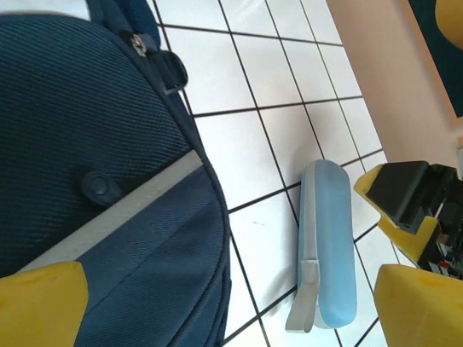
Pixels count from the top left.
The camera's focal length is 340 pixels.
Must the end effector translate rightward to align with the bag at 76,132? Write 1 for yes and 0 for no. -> 0
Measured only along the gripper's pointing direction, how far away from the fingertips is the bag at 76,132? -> 72 millimeters
